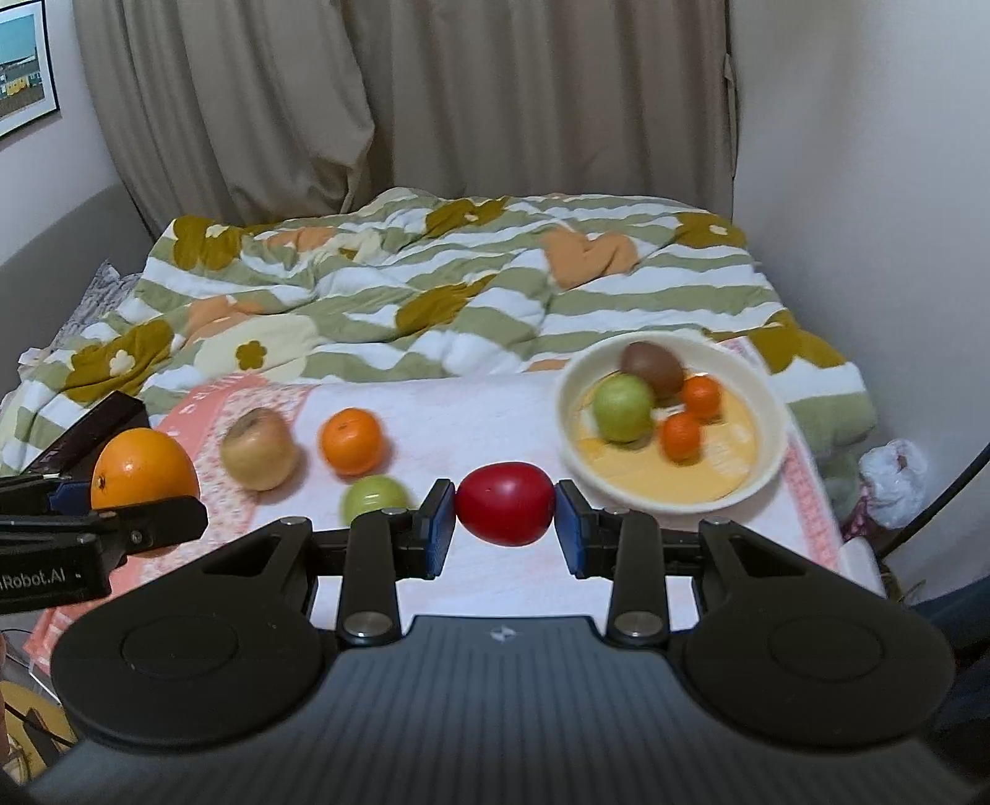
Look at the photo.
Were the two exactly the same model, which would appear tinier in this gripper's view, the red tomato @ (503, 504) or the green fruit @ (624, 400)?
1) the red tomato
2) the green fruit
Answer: 2
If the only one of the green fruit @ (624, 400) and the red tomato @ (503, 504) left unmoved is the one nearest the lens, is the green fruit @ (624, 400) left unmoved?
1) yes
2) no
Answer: 2
